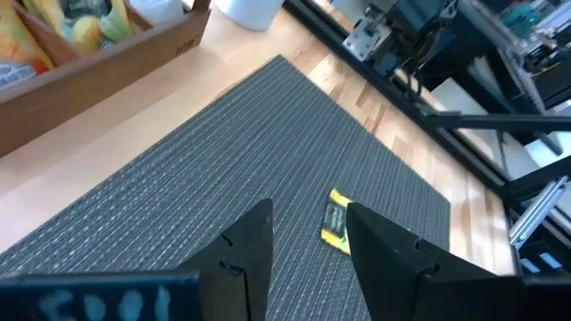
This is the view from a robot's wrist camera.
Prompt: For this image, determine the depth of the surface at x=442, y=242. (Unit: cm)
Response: 39.2cm

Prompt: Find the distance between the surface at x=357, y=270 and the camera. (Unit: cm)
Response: 9.4cm

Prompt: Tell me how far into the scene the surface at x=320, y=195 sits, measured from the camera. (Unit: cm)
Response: 32.3cm

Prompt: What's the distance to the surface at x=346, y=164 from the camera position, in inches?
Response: 14.8in

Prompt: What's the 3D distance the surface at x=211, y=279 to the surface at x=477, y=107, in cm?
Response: 96.3cm

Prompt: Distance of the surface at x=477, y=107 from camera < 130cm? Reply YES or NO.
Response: YES

